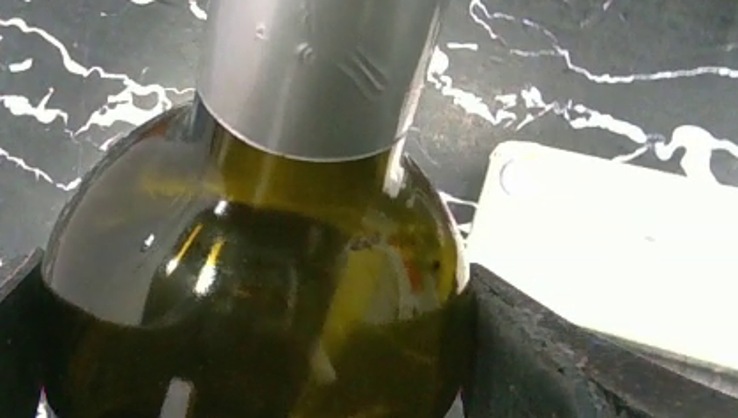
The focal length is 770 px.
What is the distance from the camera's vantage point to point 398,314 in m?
0.106

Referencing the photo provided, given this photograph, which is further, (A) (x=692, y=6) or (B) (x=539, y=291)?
(A) (x=692, y=6)

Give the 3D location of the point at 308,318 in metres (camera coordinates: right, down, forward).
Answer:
(-0.008, 0.014, 0.100)

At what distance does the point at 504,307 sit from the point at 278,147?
5.3 cm

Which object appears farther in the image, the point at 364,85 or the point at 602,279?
the point at 602,279

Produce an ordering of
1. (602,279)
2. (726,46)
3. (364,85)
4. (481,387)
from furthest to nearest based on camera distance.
(726,46) > (602,279) > (481,387) > (364,85)

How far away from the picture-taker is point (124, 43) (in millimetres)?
332

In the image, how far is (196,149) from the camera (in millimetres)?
101

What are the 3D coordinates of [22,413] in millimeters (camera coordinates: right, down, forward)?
(-59, 35, 124)

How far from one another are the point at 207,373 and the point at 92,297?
2.2 cm

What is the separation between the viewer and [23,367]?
123mm

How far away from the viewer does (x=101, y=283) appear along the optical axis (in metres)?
0.108

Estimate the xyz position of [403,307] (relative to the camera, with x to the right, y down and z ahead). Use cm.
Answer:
(0.4, 1.3, 10.6)

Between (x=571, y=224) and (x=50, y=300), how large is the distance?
17.8 centimetres

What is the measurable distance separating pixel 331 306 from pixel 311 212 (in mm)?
13

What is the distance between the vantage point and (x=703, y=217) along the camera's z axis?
0.822 ft

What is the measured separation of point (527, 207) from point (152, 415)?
0.176 meters

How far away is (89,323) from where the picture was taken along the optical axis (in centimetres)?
10.9

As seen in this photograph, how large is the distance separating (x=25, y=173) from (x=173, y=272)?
0.255 metres

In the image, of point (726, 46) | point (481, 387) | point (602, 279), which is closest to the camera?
point (481, 387)

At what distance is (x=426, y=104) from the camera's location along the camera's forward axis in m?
0.308

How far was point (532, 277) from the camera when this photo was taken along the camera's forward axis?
253mm

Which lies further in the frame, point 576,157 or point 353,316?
point 576,157
